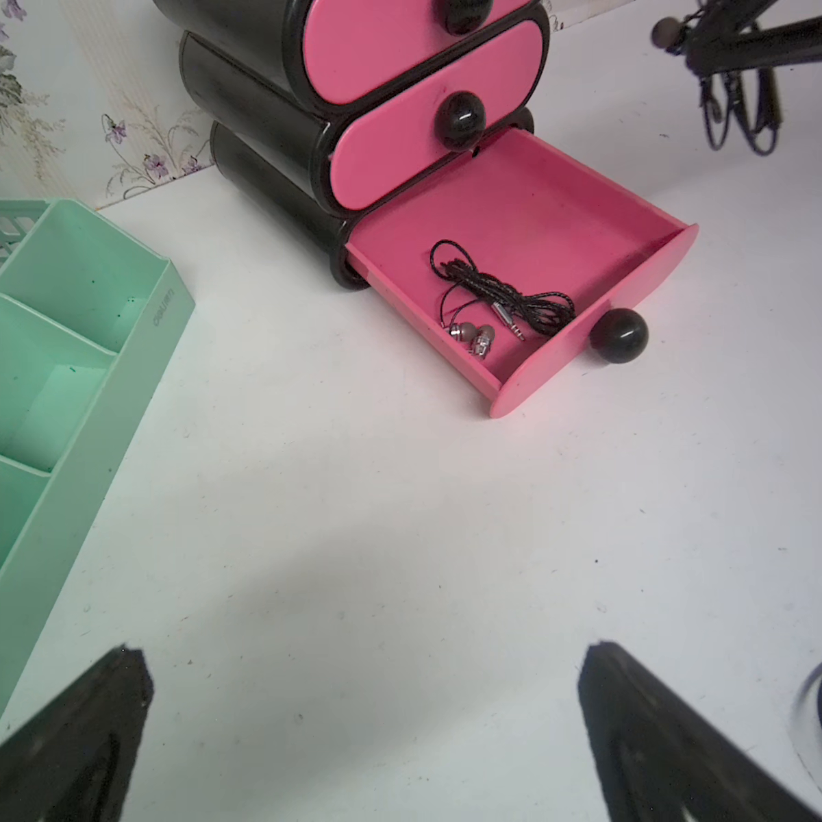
side-to-side offset of the drawer at (x=353, y=158) from fingertips
Answer in a sentence. Answer: The lateral move that lines the hand up with the drawer at (x=353, y=158) is 0.7 centimetres to the left.
How much more forward travel do the fingers need to be level with the drawer at (x=353, y=158)? Answer in a sentence. Answer: The along-axis distance from the fingertips to the drawer at (x=353, y=158) works out to 23.4 centimetres.
Compute the up-down displacement of the drawer at (x=353, y=158) from the gripper's pointing axis in the gripper's own frame. Answer in a sentence. Answer: In gripper coordinates, the vertical delta from the gripper's pointing axis to the drawer at (x=353, y=158) is 8.7 centimetres up.
